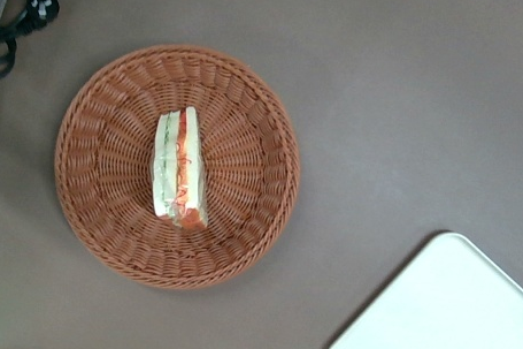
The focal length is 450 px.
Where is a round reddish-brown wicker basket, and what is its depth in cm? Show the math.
Location: (105, 150)
Opposite edges: (55, 167), (299, 167)
Span in pixels = 299 - 55 = 244 px
Physical span ≈ 29.5 cm
Distance from the camera = focal length × physical span / span in pixels = 450 × 29.5 / 244 = 54.4 cm
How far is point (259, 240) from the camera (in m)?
0.557
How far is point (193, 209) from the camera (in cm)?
47.8
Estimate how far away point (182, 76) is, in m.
0.553
